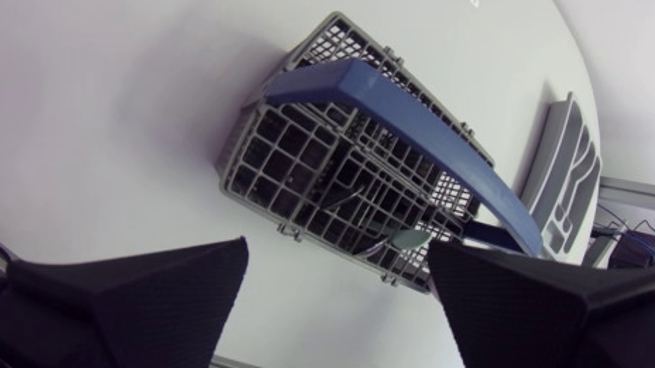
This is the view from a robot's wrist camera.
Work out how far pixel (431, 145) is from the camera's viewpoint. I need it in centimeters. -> Roughly 13.3 centimeters.
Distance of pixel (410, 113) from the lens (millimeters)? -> 128 millimeters, roughly.
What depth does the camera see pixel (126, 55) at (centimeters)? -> 24.7 centimeters, roughly.
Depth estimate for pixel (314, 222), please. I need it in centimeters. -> Somewhere near 22.8 centimeters.
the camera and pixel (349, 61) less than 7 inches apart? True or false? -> true
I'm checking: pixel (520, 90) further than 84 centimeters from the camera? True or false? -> false
